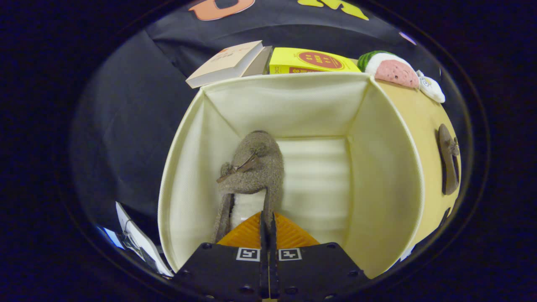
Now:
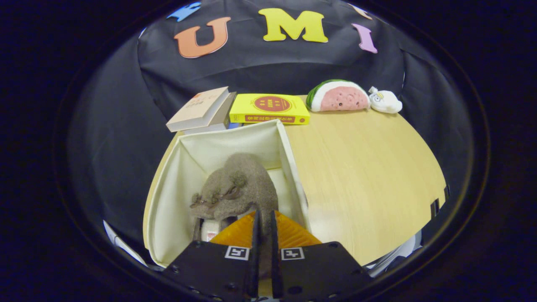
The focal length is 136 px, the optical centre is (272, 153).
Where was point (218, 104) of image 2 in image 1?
[253, 55]
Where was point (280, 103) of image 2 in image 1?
[330, 61]
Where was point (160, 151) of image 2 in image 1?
[180, 114]
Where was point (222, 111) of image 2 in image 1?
[259, 63]
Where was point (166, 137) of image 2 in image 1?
[188, 98]
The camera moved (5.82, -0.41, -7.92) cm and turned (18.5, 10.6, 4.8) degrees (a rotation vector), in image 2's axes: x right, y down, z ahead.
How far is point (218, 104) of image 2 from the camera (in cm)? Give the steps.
Match in image 1: (253, 55)
Lens distortion: too large to triangulate
Estimated depth ≈ 43.0 cm
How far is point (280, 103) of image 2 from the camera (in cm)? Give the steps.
Match in image 1: (330, 61)
Lens distortion: too large to triangulate
Estimated depth ≈ 46.0 cm
